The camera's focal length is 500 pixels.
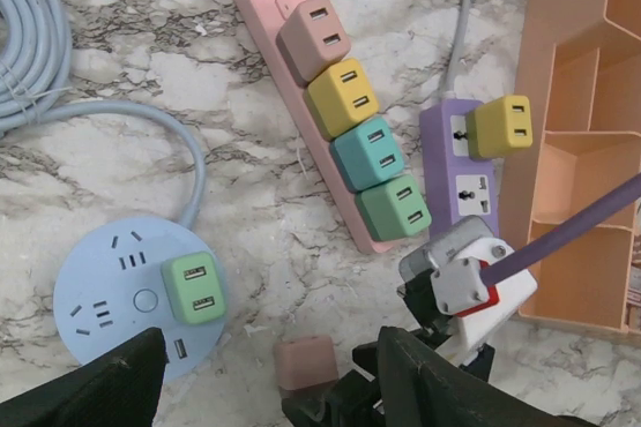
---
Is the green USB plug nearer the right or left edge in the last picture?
left

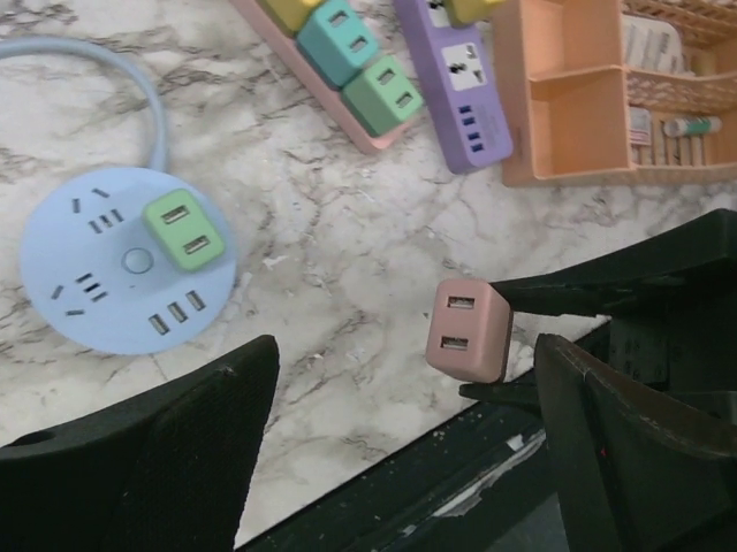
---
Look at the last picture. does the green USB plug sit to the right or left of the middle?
left

